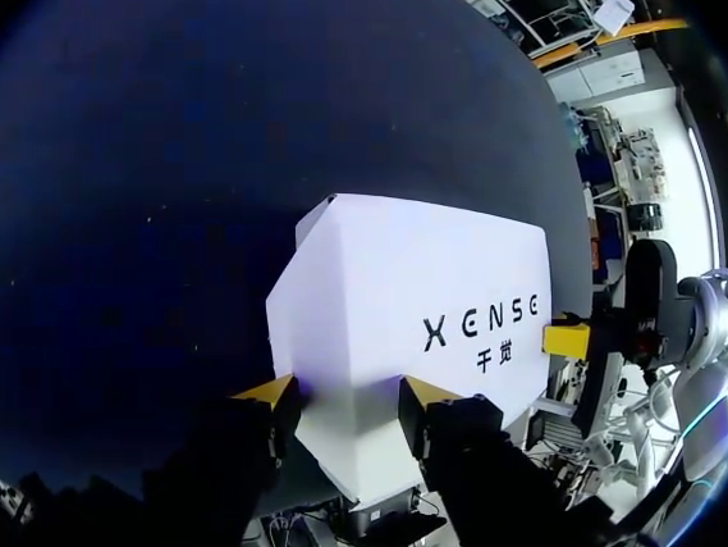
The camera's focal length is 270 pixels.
What's farther from the viewpoint: the surface at 486,414 or the surface at 475,269?
Answer:
surface at 475,269
depth of the surface at 211,145
Answer in cm. Digits only.
Answer:
10.8
Are the camera and the surface at 230,197 separated by more than 16 centimetres?
Answer:
no
Give the depth of the surface at 142,208 relative to the camera. Answer in cm. Digits only.
Answer:
9.1
Let me know whether the surface at 436,226 is farther from the camera than 8 centimetres.
Answer:
yes
Given 20 centimetres, is the surface at 229,251 nearer the camera than that?
Answer:
yes
What's the distance between the surface at 230,197 and the surface at 229,251 (cm)? Digits only.
Answer:
2.6
